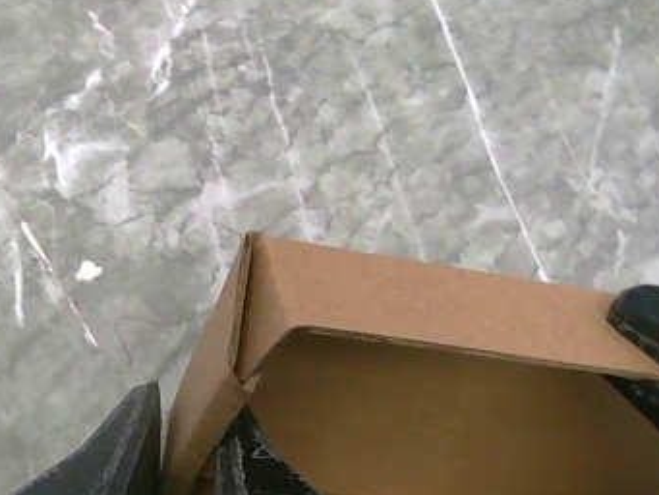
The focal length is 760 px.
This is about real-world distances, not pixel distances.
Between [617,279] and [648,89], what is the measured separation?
3.84 inches

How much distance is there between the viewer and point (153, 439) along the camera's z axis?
11.8 cm

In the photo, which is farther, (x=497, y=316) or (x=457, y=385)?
(x=457, y=385)

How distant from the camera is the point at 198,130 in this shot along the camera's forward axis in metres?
0.227

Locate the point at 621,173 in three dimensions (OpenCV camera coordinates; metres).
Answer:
(0.101, -0.025, 0.287)

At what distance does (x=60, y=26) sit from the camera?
0.751 ft

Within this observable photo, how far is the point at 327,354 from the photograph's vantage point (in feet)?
0.459

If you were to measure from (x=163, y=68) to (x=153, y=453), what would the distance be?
14.9 cm

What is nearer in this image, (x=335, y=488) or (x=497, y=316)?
(x=497, y=316)

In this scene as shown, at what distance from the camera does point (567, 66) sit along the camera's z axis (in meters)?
0.308

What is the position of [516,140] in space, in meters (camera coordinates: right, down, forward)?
(0.063, -0.036, 0.276)

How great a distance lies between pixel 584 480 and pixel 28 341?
0.441 ft

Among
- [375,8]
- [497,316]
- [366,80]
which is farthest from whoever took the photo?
[375,8]

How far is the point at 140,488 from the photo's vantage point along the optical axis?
10.0 cm

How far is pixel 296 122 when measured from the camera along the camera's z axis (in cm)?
24.3

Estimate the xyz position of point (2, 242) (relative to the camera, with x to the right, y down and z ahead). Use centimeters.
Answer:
(-8.3, -0.2, 18.5)

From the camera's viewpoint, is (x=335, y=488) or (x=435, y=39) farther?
(x=435, y=39)

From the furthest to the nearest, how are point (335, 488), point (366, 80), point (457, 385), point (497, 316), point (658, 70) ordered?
1. point (658, 70)
2. point (366, 80)
3. point (335, 488)
4. point (457, 385)
5. point (497, 316)

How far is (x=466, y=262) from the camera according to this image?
0.782 ft

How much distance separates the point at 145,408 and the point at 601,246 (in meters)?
0.185

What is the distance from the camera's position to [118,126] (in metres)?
0.218

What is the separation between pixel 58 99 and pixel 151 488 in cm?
13.8

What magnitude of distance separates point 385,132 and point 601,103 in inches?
3.82
